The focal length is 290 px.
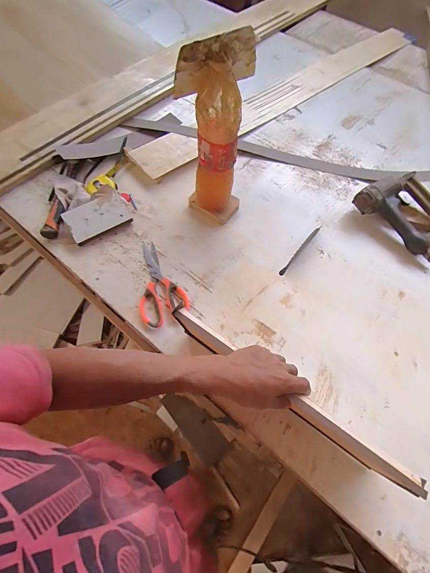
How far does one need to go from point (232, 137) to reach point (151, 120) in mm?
462

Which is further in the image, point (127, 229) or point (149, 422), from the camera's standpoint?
point (149, 422)

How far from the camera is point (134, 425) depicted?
118.4 centimetres

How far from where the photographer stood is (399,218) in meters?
0.66

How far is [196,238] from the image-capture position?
67.3 centimetres

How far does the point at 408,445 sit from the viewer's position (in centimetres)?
49.3

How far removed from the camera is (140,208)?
2.333 feet

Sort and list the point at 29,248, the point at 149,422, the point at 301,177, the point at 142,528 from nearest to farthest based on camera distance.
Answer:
the point at 142,528, the point at 301,177, the point at 149,422, the point at 29,248

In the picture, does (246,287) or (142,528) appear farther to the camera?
(246,287)

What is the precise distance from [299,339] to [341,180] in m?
0.47

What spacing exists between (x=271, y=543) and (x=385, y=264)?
1049 millimetres

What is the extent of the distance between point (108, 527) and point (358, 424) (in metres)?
0.43

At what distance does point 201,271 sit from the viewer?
0.64 meters

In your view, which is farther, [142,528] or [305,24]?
[305,24]

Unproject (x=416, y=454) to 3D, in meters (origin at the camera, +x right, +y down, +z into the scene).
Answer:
(0.336, 0.281, 0.487)

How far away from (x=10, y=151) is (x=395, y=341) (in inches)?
39.56

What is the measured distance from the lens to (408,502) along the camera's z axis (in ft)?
1.51

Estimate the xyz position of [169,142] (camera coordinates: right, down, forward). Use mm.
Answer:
(-124, -394, 798)

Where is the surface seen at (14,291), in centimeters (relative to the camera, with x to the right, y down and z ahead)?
(-92.3, 2.2, 134.6)

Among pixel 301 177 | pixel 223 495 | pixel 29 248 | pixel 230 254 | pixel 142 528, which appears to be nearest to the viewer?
pixel 142 528

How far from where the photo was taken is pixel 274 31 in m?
1.15

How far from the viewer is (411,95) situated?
96.5 centimetres

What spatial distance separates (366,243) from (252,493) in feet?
3.30
